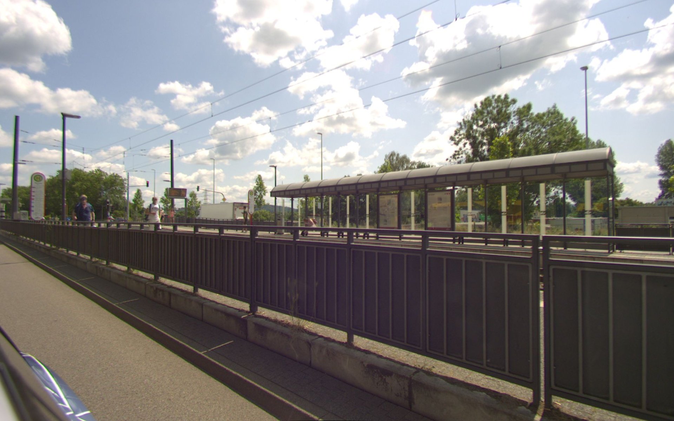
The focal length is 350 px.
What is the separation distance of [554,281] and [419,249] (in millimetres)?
5275

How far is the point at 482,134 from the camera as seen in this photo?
43.1 meters

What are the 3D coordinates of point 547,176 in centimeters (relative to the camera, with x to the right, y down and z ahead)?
(802, -118, 1301)

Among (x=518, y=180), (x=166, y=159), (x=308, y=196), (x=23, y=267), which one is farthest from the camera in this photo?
(x=166, y=159)

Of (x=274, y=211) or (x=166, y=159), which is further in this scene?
(x=166, y=159)

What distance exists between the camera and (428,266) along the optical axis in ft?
33.1

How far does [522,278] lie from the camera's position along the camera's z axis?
8.44 metres

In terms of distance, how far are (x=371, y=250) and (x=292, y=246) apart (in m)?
4.96

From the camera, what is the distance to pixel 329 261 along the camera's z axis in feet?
41.3

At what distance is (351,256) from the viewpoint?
1400 cm

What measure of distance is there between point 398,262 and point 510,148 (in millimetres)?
23704

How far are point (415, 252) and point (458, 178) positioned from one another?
3.27 m

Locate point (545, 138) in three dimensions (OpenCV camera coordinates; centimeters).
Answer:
(2409, -783, 3950)

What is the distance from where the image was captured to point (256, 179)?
57.8 m

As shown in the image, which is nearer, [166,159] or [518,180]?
[518,180]

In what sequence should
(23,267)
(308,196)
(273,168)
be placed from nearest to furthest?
(23,267)
(308,196)
(273,168)

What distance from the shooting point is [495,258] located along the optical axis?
1111cm

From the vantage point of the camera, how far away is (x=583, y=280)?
8559mm

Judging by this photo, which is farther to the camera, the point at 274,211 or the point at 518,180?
the point at 274,211

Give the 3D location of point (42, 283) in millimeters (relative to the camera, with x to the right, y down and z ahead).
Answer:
(-6345, 1592, 7684)

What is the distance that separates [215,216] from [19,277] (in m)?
42.4

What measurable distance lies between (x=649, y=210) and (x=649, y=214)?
582 millimetres

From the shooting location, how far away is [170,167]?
1376 inches
